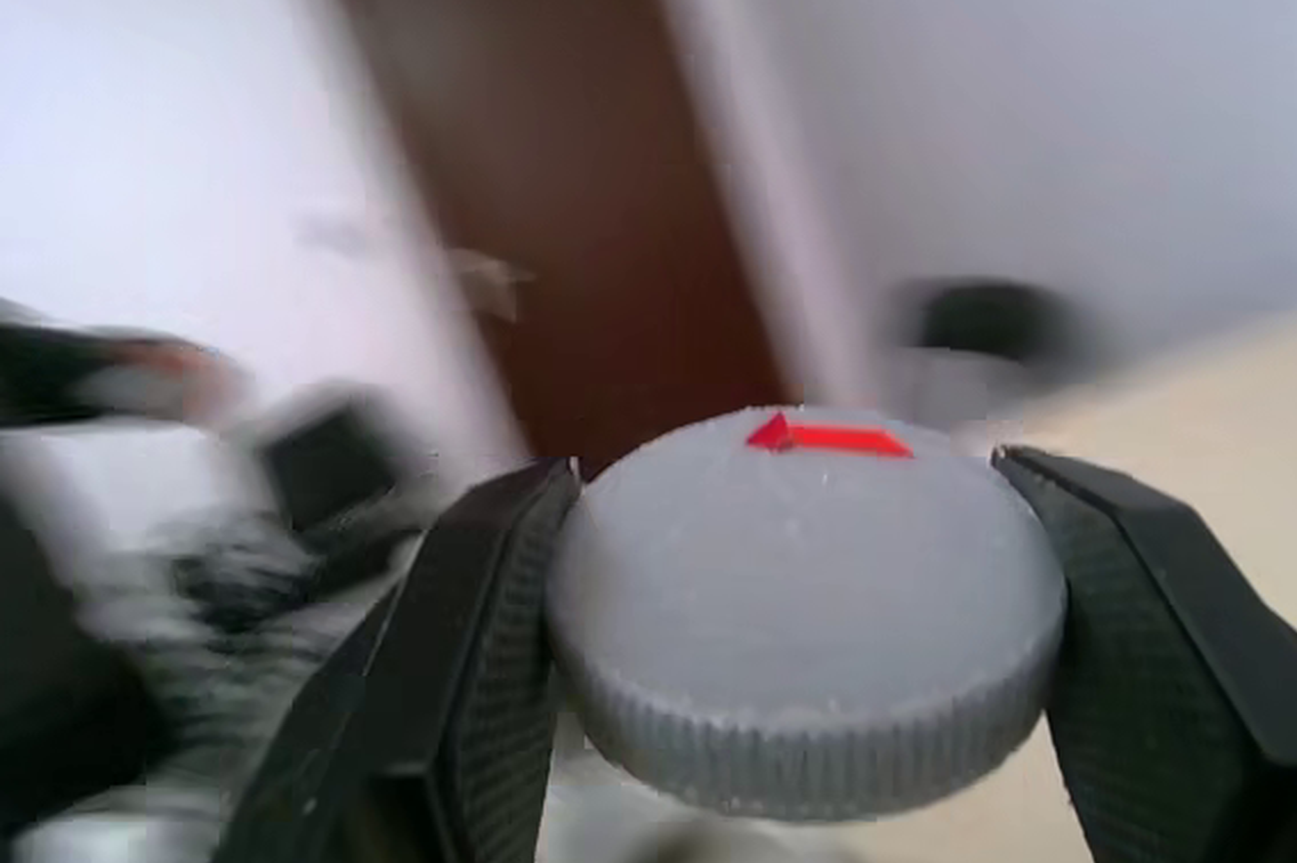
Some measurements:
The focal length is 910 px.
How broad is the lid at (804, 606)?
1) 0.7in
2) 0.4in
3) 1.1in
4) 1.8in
4)
